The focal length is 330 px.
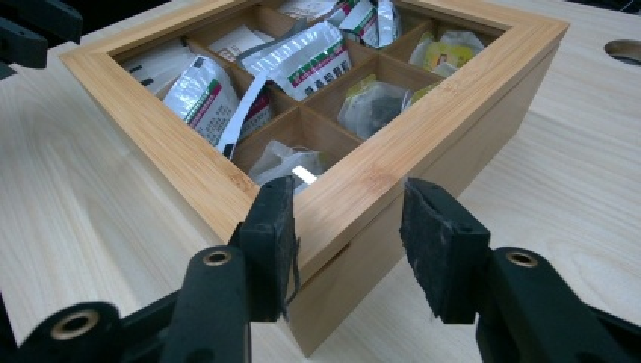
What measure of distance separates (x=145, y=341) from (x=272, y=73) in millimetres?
161

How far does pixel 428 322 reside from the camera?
175 millimetres

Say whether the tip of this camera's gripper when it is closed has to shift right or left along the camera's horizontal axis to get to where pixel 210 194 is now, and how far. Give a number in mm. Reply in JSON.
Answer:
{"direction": "left", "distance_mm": 45}

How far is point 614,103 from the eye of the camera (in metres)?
0.272

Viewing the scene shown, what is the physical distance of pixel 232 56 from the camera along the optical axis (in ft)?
0.872

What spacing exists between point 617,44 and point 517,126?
7.80 inches

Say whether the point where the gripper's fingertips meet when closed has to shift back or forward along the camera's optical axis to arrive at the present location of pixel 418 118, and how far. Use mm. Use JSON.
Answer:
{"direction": "forward", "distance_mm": 29}

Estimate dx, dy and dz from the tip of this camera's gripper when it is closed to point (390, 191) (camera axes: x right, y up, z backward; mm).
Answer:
(15, 3, 0)

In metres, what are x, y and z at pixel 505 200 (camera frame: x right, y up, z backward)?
(0.125, -0.013, -0.220)

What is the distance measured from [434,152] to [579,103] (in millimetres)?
241

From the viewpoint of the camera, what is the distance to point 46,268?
0.217 m

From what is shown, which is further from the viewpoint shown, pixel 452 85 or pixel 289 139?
pixel 289 139

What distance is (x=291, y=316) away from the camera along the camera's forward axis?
105 millimetres

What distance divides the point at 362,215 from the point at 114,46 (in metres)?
0.219

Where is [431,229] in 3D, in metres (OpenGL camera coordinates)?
(0.027, -0.011, -0.078)

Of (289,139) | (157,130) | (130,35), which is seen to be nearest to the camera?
(157,130)

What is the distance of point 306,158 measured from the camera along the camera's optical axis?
0.170 meters

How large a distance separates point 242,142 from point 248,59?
73mm

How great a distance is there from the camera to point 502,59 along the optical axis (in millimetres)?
174

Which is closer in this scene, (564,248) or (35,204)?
(564,248)

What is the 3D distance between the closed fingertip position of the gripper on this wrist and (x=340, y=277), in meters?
0.034

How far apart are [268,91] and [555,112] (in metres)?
0.239

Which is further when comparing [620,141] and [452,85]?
[620,141]

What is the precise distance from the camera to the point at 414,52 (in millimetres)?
236

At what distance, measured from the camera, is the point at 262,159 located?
0.175 metres

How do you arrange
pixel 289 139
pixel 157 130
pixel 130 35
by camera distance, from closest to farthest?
pixel 157 130, pixel 289 139, pixel 130 35

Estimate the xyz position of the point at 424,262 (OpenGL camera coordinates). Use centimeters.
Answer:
(2.7, -2.1, -8.4)
